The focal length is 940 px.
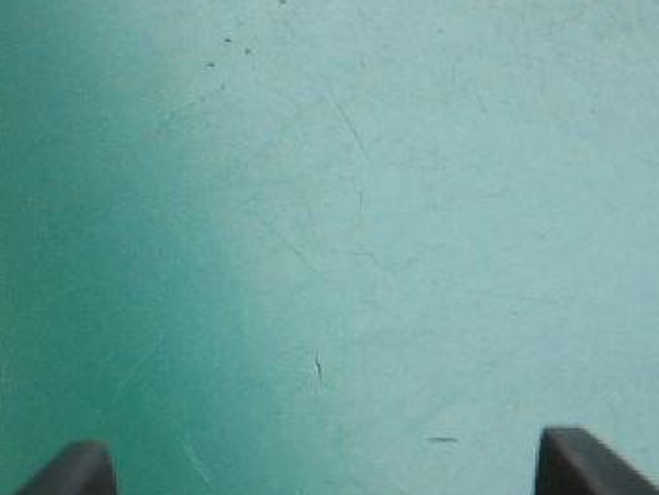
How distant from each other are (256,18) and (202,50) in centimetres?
2.7

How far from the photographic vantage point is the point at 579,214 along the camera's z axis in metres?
0.352

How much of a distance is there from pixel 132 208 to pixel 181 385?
0.245 feet

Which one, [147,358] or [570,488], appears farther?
[147,358]

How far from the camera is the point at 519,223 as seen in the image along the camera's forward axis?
1.155 ft

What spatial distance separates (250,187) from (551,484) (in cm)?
26.6

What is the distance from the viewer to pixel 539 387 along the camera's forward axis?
1.074 ft

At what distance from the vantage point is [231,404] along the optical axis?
33.2 centimetres

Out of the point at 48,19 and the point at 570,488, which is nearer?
the point at 570,488

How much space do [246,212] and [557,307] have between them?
4.75 inches

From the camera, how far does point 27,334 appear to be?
34.8 centimetres

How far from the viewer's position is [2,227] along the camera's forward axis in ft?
1.197

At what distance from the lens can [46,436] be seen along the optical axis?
0.332 m

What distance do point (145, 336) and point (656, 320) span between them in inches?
7.19

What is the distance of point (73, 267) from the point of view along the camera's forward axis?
35.6cm

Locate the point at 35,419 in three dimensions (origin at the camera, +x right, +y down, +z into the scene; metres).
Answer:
(-0.105, 0.062, 0.335)

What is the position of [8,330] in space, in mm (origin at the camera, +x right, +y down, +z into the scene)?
(-119, 31, 348)

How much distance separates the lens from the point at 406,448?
0.322m

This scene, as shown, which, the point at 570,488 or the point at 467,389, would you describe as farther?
the point at 467,389

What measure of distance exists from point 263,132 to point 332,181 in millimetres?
36

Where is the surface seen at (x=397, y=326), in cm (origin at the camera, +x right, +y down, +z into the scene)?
(2.4, 2.9, 33.9)
